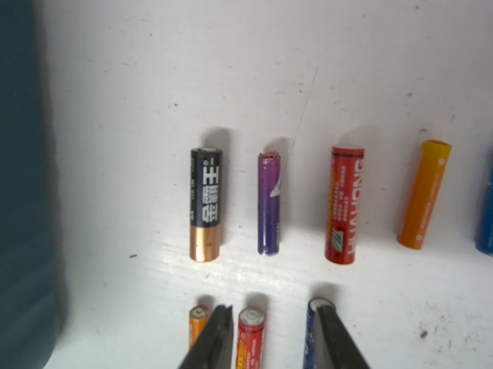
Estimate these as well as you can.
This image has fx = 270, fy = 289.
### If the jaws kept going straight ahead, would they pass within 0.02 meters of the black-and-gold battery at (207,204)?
No

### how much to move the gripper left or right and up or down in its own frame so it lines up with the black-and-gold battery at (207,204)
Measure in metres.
Left 0.026 meters, then up 0.022 meters

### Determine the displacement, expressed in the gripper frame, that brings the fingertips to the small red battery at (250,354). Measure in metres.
Left 0.009 meters, then down 0.043 meters, then forward 0.015 meters

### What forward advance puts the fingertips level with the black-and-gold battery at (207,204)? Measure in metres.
0.035 meters

